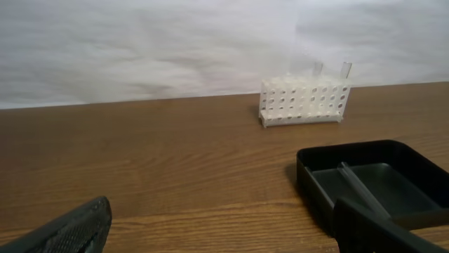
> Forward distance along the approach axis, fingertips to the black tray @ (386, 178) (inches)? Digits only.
8.8
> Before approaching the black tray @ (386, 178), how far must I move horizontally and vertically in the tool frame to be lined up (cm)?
right 24.4; down 15.2
